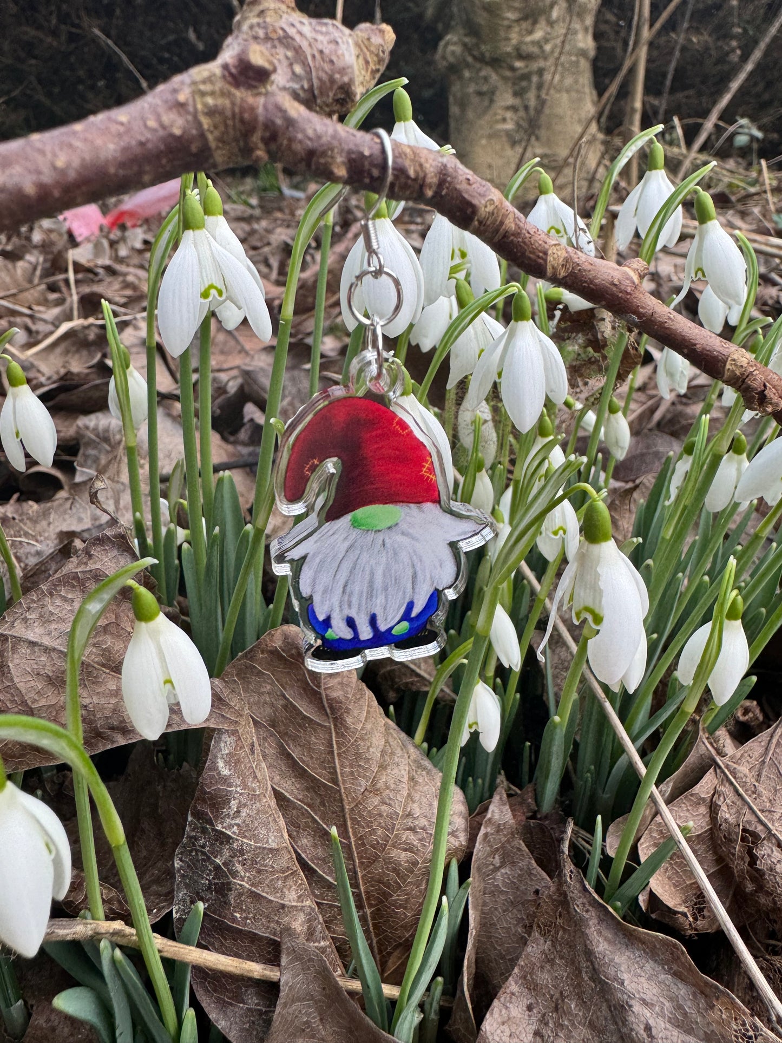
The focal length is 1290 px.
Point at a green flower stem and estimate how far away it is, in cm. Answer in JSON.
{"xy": [441, 819], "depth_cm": 19.5}
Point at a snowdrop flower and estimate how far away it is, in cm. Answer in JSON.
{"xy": [605, 602], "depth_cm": 19.0}
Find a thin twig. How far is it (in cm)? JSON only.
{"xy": [182, 951], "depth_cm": 20.0}
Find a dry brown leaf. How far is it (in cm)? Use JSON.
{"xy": [344, 788], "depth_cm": 23.1}
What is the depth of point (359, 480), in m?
0.20
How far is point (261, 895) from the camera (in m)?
0.21
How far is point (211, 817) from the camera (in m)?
0.21
